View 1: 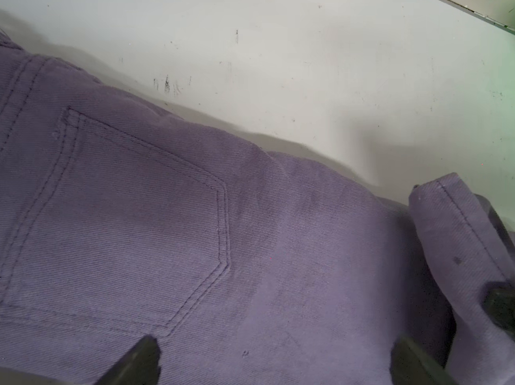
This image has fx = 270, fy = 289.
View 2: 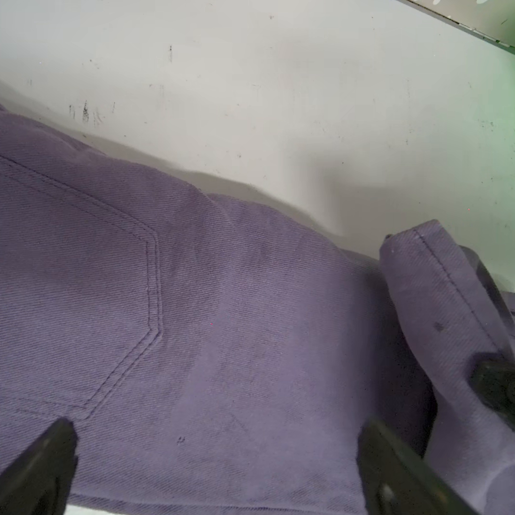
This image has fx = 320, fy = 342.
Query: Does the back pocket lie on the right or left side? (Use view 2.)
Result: left
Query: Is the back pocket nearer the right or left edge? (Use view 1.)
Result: left
